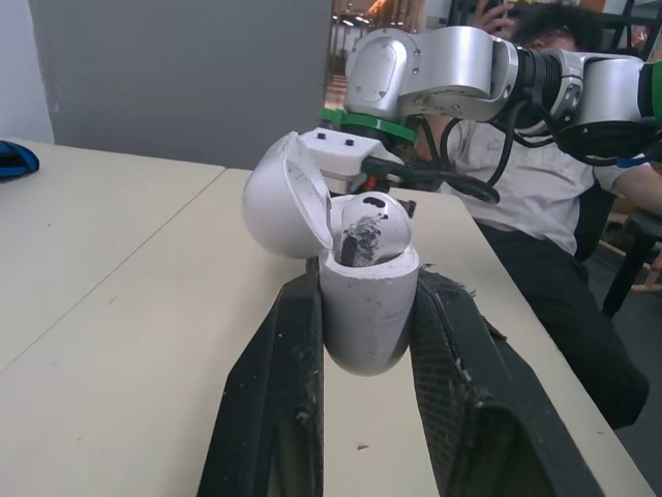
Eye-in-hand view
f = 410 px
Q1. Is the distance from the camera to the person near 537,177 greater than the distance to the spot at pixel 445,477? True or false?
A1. true

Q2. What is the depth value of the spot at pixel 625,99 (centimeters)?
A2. about 30.5 centimeters

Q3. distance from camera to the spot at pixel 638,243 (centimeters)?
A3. about 92.1 centimeters

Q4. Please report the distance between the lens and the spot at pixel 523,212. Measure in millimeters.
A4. about 966 millimeters

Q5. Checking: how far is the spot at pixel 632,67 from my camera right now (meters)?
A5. about 0.305 meters

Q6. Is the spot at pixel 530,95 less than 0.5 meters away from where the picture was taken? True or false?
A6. true

